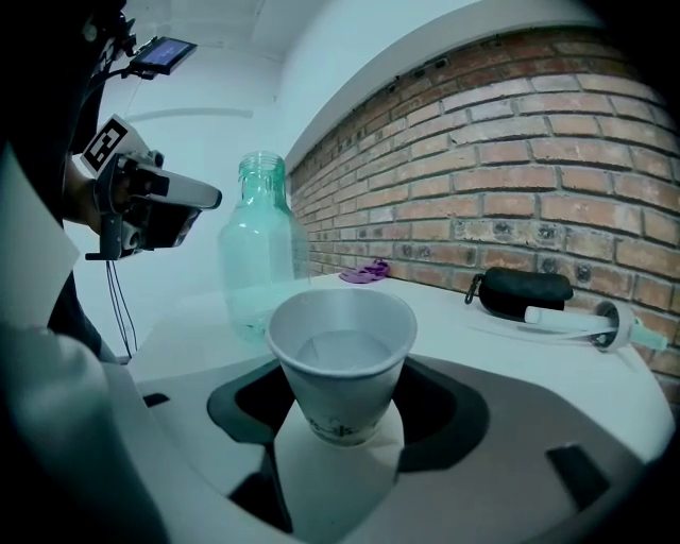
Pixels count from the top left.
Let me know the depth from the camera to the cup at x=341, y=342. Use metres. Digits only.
0.100

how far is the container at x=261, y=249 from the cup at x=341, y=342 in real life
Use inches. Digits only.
5.2

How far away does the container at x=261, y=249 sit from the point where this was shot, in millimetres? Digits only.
166

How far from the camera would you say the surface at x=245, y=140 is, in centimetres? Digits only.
104.3

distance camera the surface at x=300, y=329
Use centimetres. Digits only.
9.1

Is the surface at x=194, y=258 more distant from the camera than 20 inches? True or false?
true

